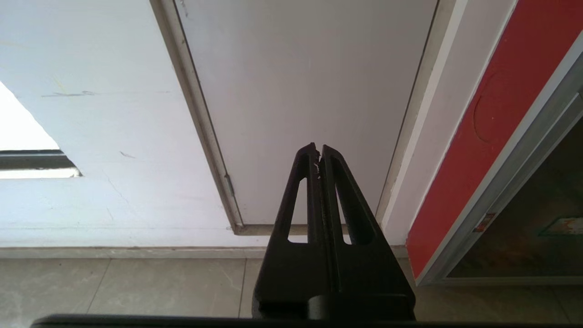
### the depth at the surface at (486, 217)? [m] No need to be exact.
Approximately 0.70m.

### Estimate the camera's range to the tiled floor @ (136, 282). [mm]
Approximately 1216mm.

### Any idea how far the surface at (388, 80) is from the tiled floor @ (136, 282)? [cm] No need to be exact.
Approximately 122cm.

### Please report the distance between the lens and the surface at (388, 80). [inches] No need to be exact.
Approximately 27in.

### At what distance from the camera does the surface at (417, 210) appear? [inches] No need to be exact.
Approximately 39in.

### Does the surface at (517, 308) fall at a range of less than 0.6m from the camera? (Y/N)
N.

